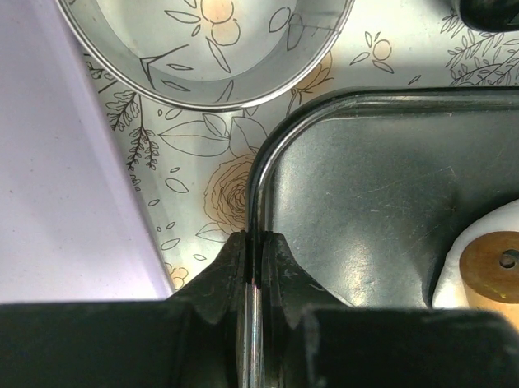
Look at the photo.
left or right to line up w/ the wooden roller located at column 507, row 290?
Hmm, right.
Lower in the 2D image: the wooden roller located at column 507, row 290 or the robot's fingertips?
In the 2D image, the wooden roller located at column 507, row 290 appears lower than the robot's fingertips.
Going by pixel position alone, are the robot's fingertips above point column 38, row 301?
Yes.
